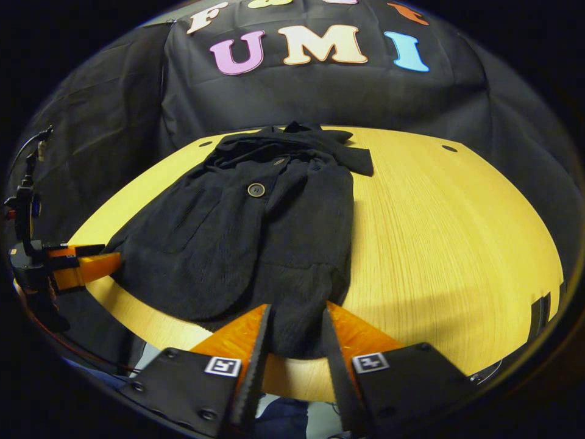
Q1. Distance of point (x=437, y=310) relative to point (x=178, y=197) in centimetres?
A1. 36.8 cm

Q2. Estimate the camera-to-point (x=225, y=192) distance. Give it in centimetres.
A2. 26.2 cm

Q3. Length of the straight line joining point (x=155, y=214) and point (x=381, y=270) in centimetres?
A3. 31.2 cm

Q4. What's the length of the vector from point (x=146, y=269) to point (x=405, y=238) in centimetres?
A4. 29.2 cm

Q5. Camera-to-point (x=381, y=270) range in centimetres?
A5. 16.2 cm

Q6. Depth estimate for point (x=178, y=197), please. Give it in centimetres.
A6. 28.5 cm

